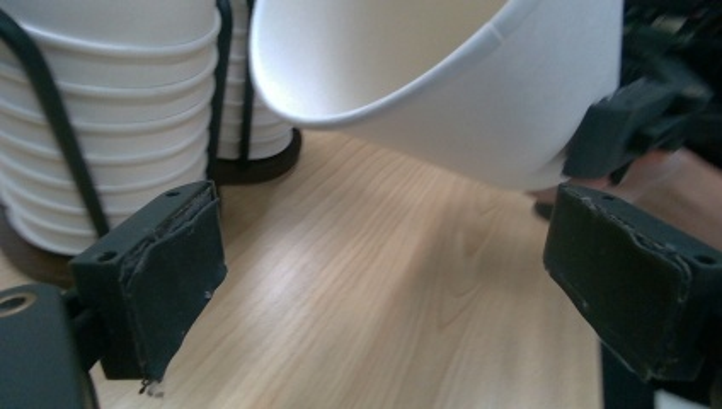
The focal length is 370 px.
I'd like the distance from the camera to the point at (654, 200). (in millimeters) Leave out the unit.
188
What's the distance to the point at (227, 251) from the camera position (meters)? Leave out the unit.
0.214
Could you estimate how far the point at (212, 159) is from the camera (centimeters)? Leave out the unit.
20.6
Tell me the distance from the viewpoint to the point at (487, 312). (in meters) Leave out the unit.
0.241
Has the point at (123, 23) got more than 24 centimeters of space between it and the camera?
nope
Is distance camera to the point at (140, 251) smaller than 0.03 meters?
nope
